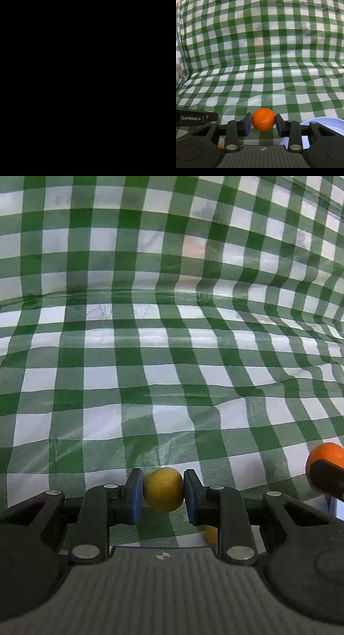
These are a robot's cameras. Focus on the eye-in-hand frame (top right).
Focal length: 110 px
Tell me if the spot at pixel (271, 91) is beyond 57 centimetres from the camera. Yes or no?
No.
how about the green-and-white checked cloth seen at (279, 80), is it farther than 10 centimetres from the camera
Yes or no?
Yes.
Straight-line distance, the spot at pixel (271, 91) to the orange mandarin seen at (263, 119) in centimetres?
16.2
Could you figure out which of the orange mandarin seen at (263, 119) and the spot at pixel (266, 57) is farther away?
spot at pixel (266, 57)
If I'm looking through this camera, how far away is the spot at pixel (330, 127) in centimetres?
17.4
